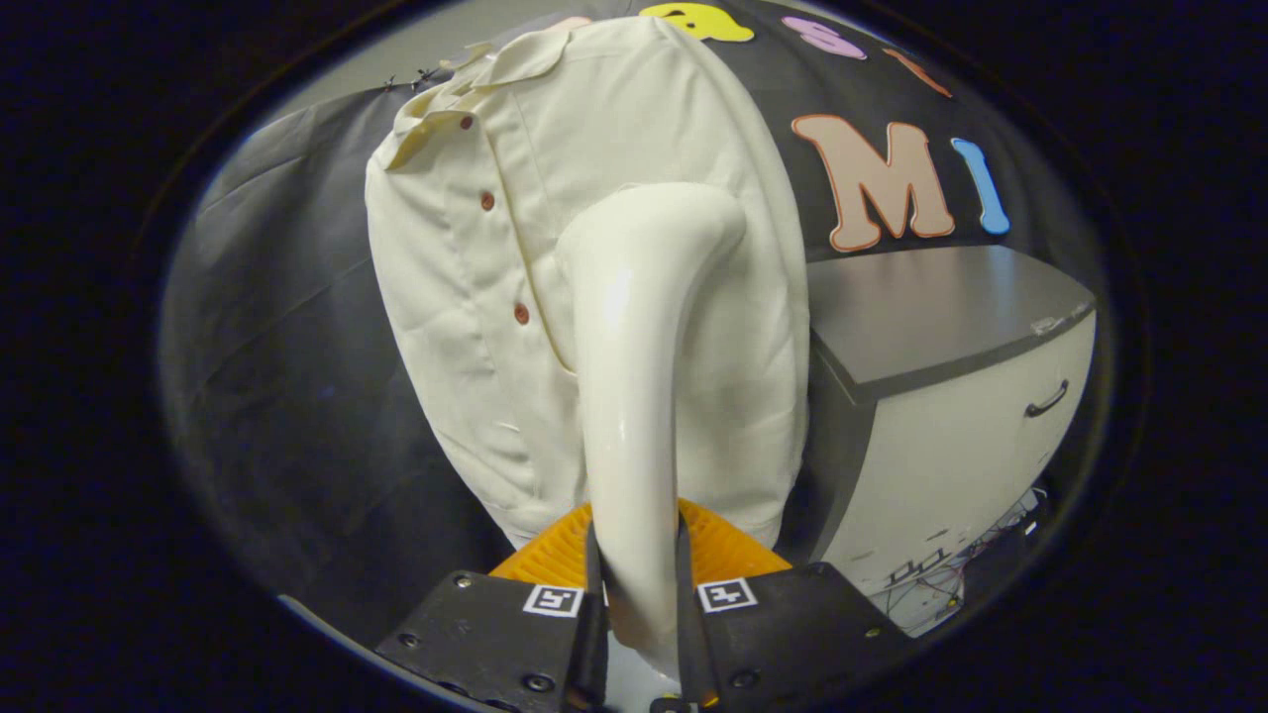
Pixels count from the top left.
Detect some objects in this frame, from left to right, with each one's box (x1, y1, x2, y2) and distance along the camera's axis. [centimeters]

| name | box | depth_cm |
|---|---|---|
| cream button shirt | [366, 17, 808, 548] | 18.1 |
| yellow foam decoration | [490, 499, 792, 587] | 9.4 |

